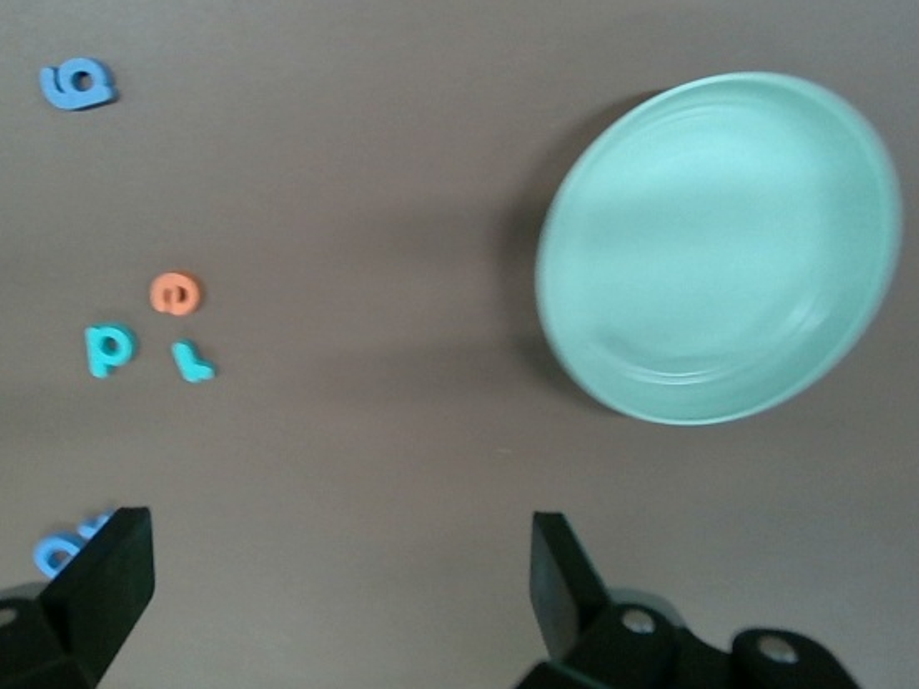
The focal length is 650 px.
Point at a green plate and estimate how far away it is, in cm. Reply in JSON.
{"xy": [720, 248], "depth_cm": 36.9}
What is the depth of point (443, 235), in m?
0.367
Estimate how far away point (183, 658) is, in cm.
45.2
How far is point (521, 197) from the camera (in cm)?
36.2
